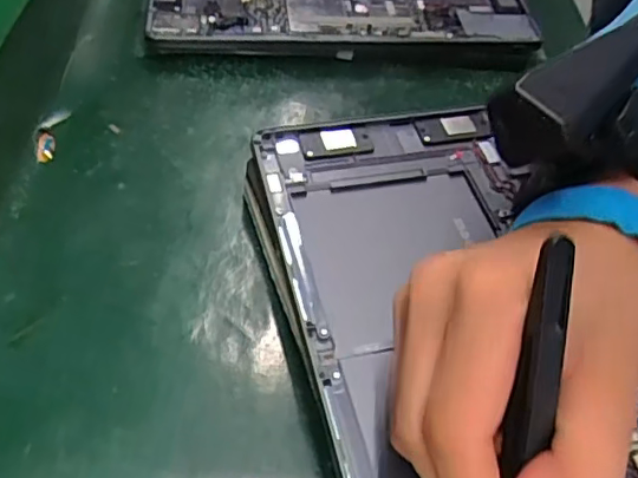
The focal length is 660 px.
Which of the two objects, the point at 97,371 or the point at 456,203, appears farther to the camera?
the point at 456,203

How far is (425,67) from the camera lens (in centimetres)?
42.5

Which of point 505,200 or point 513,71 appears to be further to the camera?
point 513,71

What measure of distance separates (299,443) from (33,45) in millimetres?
299

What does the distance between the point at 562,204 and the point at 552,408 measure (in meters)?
0.086

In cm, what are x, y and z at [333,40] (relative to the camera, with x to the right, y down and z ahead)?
(0.9, -12.7, 41.5)

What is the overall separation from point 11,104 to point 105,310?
0.153 meters

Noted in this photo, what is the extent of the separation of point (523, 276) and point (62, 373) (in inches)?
7.62

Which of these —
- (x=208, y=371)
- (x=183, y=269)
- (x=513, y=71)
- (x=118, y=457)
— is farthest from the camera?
(x=513, y=71)

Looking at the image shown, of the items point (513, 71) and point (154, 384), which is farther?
point (513, 71)

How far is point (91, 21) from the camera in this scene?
0.418m

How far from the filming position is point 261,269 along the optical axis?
12.53 inches

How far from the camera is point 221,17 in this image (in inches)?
16.34

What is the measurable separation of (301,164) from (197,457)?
14.6 cm

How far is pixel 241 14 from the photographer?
16.45 inches

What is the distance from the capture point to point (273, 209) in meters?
0.312

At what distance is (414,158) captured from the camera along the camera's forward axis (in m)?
0.343

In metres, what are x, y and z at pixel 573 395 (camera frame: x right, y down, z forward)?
(0.071, 0.044, 0.191)

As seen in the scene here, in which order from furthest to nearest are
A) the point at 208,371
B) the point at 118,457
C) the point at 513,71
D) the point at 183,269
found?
the point at 513,71
the point at 183,269
the point at 208,371
the point at 118,457

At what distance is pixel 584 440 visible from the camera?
18.7cm

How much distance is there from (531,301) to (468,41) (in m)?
0.283

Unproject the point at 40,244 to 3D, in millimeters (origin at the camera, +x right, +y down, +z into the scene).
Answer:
(-134, 3, 311)

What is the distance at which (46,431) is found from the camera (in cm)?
26.1
